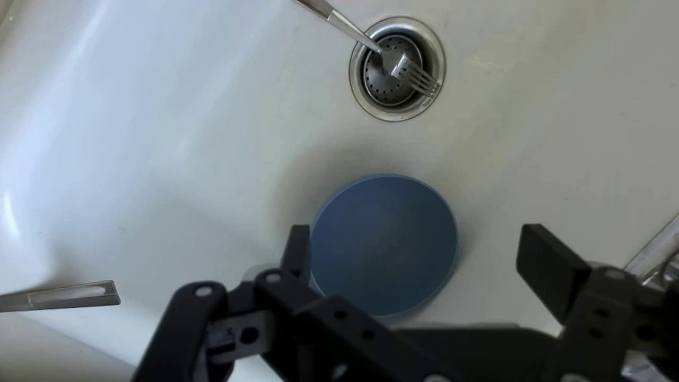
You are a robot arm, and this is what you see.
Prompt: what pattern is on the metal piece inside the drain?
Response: It has small round holes arranged around it.

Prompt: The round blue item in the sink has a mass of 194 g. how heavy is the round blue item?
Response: It has a mass of 194 g.

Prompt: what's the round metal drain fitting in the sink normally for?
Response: It lets water run out of the sink.

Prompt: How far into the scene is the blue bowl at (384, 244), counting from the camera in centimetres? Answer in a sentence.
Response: Along the camera's viewing axis, the blue bowl at (384, 244) is 48 cm out.

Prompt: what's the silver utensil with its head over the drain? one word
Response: Fork

